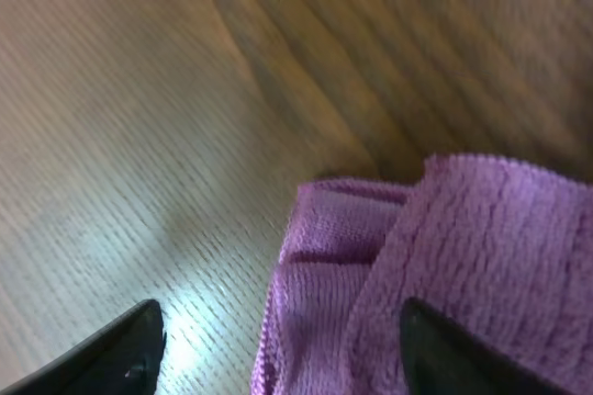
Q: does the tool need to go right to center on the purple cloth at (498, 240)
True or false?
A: true
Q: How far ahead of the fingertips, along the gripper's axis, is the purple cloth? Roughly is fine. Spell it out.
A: two centimetres
